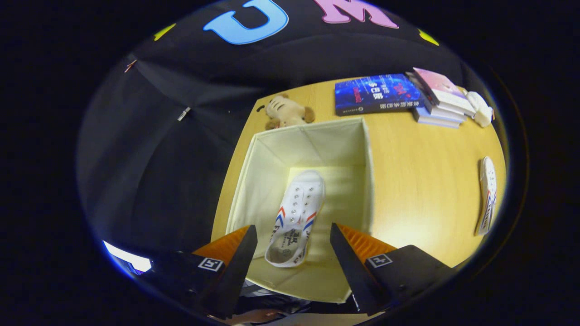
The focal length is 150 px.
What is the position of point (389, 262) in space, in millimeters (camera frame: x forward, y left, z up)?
(57, -57, -63)

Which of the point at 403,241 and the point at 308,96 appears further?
the point at 308,96

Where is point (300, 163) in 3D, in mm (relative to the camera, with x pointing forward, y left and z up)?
(368, -16, 15)

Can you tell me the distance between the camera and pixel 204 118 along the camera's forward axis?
0.793 meters

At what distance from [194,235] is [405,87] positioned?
51.40 inches

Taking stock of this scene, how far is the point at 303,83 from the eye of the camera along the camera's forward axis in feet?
1.972

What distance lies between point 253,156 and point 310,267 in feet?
0.958

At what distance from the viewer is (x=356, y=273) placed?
68mm

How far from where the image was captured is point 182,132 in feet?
2.266

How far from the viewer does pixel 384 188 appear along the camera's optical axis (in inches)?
10.98

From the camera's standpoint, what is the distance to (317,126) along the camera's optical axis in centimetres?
21.5

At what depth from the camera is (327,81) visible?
53.4 centimetres

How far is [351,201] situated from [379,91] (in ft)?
1.181

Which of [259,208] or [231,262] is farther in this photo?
[259,208]

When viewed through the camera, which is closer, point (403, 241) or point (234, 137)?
point (403, 241)

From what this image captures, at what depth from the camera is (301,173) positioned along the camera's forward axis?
36.7 cm

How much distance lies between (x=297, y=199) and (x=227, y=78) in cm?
76.8
